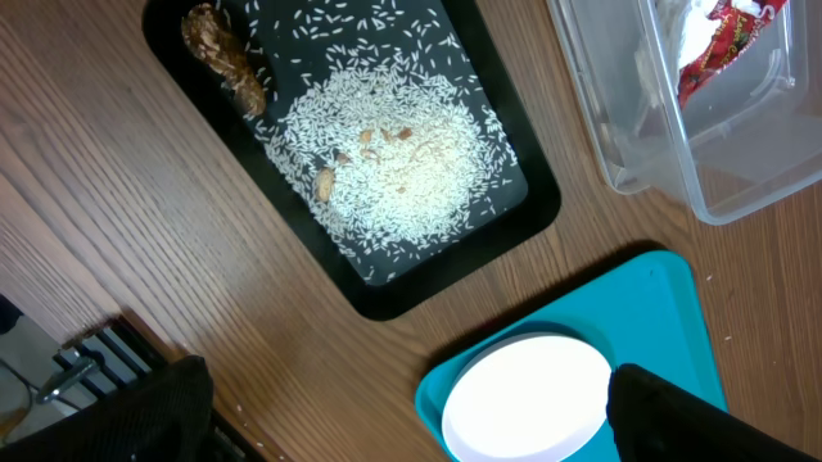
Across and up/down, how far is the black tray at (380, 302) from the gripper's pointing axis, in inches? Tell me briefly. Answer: Move 1.1 inches left and 5.6 inches down.
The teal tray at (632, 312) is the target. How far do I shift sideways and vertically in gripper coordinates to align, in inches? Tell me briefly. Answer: Go 9.0 inches right and 7.6 inches down.
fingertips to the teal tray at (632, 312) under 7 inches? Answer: nope
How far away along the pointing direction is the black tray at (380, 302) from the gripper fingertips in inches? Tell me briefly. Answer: Approx. 9.0 inches.
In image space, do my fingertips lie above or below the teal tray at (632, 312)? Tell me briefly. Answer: In the image, the fingertips are below the teal tray at (632, 312).
